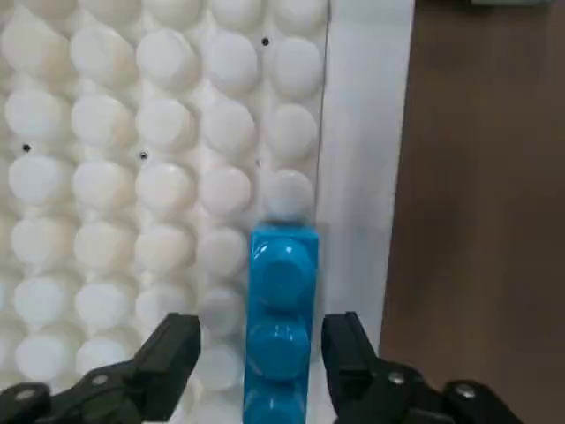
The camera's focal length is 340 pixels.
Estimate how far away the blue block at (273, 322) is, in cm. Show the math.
Actual size ≈ 2.9 cm
Endpoints: (246, 321), (311, 325)
Size in pixels = √((311 − 246)² + (325 − 321)²) = 65 px
Distance = focal length × actual size ÷ size in pixels = 340 × 2.9 ÷ 65 = 15.2 cm
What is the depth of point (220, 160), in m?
0.17
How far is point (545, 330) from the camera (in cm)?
21.6
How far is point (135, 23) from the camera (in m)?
0.17
